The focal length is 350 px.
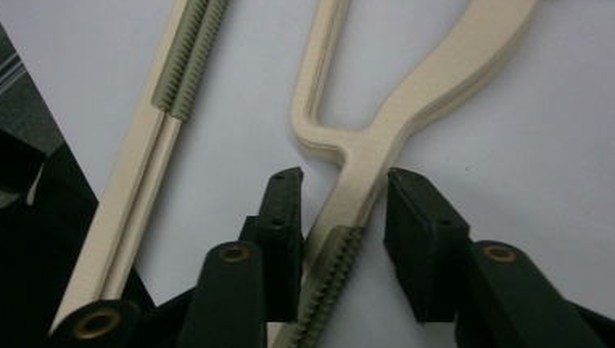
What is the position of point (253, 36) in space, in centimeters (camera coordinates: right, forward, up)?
(-2.1, 14.0, 5.5)

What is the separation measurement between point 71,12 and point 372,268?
0.18 meters

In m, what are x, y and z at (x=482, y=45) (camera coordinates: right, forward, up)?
(0.057, 0.113, 0.042)

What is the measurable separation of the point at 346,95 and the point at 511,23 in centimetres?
5.8

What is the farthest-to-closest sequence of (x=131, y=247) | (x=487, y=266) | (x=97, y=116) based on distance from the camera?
(x=97, y=116) → (x=131, y=247) → (x=487, y=266)

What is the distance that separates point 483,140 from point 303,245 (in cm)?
6.6

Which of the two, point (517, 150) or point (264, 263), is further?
point (517, 150)

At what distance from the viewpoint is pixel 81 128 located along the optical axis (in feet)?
0.49

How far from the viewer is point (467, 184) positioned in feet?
0.35

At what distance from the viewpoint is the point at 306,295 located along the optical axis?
0.343ft

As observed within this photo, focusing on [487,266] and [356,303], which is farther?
[356,303]

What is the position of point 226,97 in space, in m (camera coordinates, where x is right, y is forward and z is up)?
(-0.031, 0.136, 0.029)

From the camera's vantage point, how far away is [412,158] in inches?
4.45

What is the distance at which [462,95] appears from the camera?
4.44 inches

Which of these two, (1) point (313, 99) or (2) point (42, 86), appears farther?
(2) point (42, 86)

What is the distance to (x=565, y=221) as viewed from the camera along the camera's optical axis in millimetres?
99

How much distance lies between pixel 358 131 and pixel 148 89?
3.36 inches

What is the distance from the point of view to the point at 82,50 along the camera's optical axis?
0.16m

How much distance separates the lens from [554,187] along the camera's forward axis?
0.10 meters

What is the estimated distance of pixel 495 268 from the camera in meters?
0.06

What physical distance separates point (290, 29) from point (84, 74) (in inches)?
3.73

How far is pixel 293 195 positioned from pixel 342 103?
0.05m

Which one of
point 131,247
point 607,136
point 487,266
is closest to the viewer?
point 487,266
